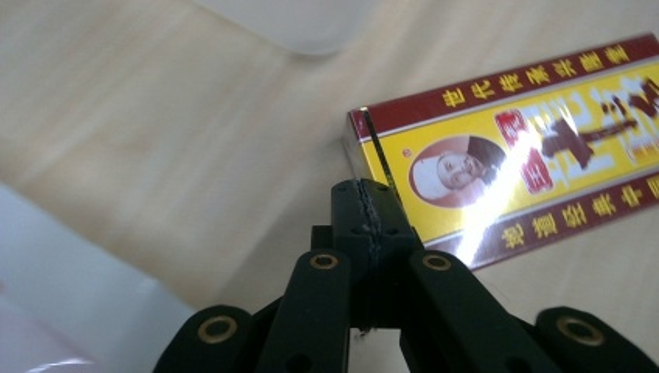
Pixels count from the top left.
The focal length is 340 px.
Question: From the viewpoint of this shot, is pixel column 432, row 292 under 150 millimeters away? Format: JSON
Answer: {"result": true}

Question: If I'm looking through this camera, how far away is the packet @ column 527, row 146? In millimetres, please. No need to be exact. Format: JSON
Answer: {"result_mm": 137}

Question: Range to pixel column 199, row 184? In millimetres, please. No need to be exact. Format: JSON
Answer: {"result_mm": 126}

